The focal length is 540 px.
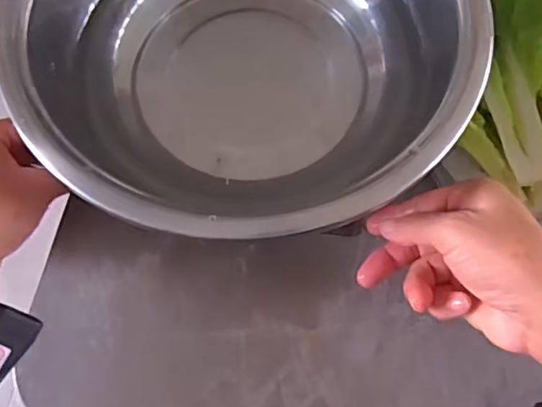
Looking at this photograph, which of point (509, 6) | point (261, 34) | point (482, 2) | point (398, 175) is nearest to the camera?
point (398, 175)

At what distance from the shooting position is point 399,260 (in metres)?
0.368

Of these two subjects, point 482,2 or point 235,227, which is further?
point 482,2

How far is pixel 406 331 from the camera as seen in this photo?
384mm

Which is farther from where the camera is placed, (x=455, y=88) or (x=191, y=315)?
(x=191, y=315)

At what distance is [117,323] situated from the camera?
38.9cm

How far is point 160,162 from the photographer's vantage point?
39.5 cm

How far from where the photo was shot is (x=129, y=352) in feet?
1.255

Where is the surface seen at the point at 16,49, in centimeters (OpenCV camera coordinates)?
(-16.7, -10.1, 35.5)

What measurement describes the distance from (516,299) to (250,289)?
0.181 metres

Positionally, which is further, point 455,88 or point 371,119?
point 371,119

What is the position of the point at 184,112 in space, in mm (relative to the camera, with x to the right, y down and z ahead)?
(-69, -73, 433)

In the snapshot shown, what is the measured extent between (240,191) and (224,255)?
0.055 m

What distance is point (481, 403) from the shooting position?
0.370 m

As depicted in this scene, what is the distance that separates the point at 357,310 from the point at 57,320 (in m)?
0.212

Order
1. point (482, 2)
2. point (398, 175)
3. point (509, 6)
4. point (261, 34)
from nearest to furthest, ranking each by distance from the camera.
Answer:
point (398, 175)
point (482, 2)
point (509, 6)
point (261, 34)

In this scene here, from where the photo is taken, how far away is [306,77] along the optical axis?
449 millimetres

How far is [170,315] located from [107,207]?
4.50 inches

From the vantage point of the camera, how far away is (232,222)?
30.8cm

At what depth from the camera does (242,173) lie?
408 mm

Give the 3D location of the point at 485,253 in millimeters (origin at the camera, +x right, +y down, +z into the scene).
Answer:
(117, 27, 296)

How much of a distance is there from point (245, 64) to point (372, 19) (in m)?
0.109

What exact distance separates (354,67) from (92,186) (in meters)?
0.237
